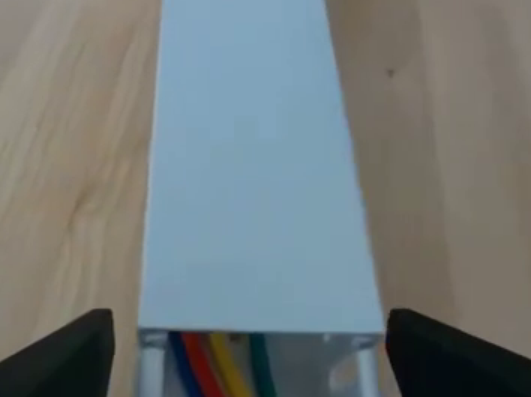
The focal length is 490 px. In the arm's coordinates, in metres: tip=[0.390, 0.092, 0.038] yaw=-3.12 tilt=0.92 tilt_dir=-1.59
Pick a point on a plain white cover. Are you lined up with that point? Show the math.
Plain white cover: pixel (258, 261)
Where the gripper would land if lowered straight down: (258, 330)
Error right in the image ≈ -0.001 m
Error up in the image ≈ 0.009 m
Image right, in the arm's axes = (cos(yaw), sin(yaw)) = (cos(-3.12), sin(-3.12)) = (-1.000, -0.022)
Image up, in the arm's axes = (-sin(yaw), cos(yaw)) = (0.022, -1.000)
Move = error right · image right + error up · image up = -0.001 · (-1.000, -0.022) + 0.009 · (0.022, -1.000) = (0.001, -0.009) m
Goal = tip + move = (0.390, 0.092) + (0.001, -0.009) = (0.391, 0.083) m
Length of the move = √(0.001² + (-0.009)²) = 0.009 m
Lined up (within 0.02 m)? 0.009 < 0.02, so yes
